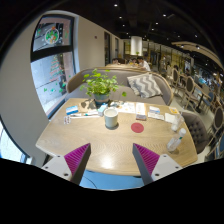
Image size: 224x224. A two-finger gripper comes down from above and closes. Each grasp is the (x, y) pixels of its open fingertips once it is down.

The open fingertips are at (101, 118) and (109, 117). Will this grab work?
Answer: Yes

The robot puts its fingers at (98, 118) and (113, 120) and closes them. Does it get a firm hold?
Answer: No

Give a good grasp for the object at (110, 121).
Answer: [[103, 118], [118, 117]]

